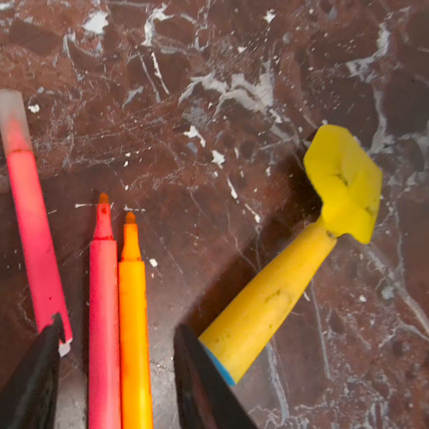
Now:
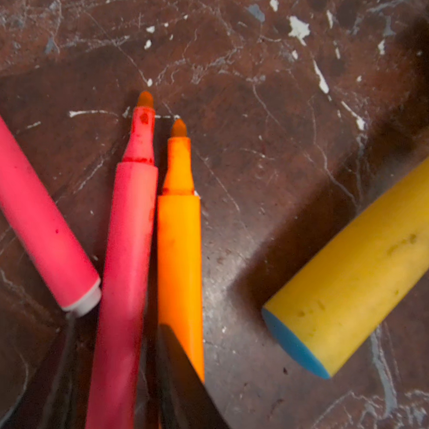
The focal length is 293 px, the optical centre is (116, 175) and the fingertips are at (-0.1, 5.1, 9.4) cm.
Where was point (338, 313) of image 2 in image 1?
[238, 339]
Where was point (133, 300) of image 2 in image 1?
[109, 332]
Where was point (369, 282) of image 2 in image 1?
[255, 319]
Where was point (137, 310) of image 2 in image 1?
[111, 339]
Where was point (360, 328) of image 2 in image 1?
[251, 349]
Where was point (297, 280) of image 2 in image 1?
[217, 320]
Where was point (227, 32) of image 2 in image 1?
[174, 158]
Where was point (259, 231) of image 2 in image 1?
[195, 287]
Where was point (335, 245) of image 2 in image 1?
[239, 297]
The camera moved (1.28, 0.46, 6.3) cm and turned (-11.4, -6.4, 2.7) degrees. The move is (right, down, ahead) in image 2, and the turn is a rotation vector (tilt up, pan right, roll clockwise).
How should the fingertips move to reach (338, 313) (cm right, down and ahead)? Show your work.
Same point in image 1: (238, 339)
Lens distortion: small
Corrected for the turn = (238, 339) rotated by (11.4, 6.4, -2.7) degrees = (272, 269)
Disparity in x = 272 - 338 = -66 px
Pixels from centre = 272 - 116 = 156 px
Depth = (focal length * move right - pixels from centre * move ahead) / disparity = (293 * 1.28 - 156 * 6.3) / (-66) = (375.04 - 982.8) / (-66) = -607.76 / (-66) = 9.2 cm
Right of the camera: about 7.0 cm
Down from the camera: about 4.1 cm
From the fingertips = (right, down, depth) - fingertips = (7.0, 4.1, 9.2) - (-0.1, 5.1, 9.4) = (7.1, -1.0, -0.2) cm
Is that point where the fingertips would close? no
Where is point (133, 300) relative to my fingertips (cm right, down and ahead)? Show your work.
Same point in image 1: (109, 332)
Lens distortion: small, but non-square pixels can throw off triangulation
Estimated depth: about 9.6 cm
Right of the camera: about 0.6 cm
Down from the camera: about 3.8 cm
From the fingertips = (right, down, depth) - fingertips = (0.6, 3.8, 9.6) - (-0.1, 5.1, 9.4) = (0.7, -1.3, 0.2) cm
Is that point where the fingertips would close? maybe
